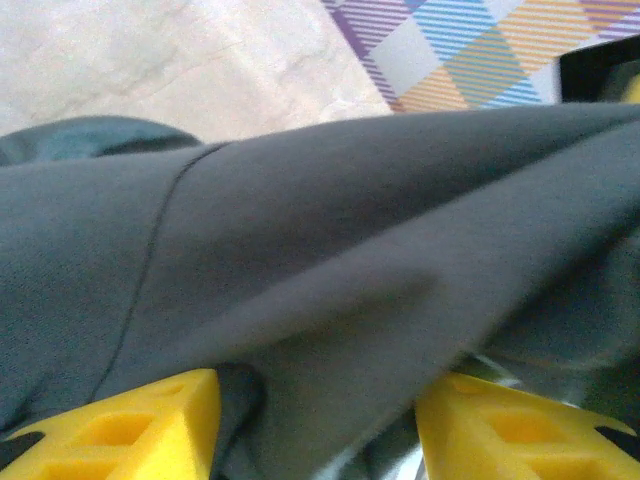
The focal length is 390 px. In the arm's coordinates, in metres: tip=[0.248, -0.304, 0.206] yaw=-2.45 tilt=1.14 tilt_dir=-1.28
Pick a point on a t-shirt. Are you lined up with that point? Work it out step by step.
T-shirt: at (330, 250)
Spot straight below the gripper: (98, 437)
Offset right in the image ≈ -0.012 m (measured parallel to the ground, though from here the point appears right of the landing spot)
Offset up in the image ≈ 0.024 m
Image right, in the arm's axes = (cos(yaw), sin(yaw)) = (cos(-2.45), sin(-2.45)) = (-0.770, -0.638)
Image up, in the arm's axes = (-sin(yaw), cos(yaw)) = (0.638, -0.770)
Move = offset right × image right + offset up × image up = -0.012 × (-0.770, -0.638) + 0.024 × (0.638, -0.770) = (0.025, -0.011) m
New position = tip + move = (0.248, -0.304) + (0.025, -0.011) = (0.273, -0.315) m
Distance to move = √(0.025² + (-0.011)²) = 0.027 m
Lined up (within 0.02 m)? 0.027 ≥ 0.02, so no
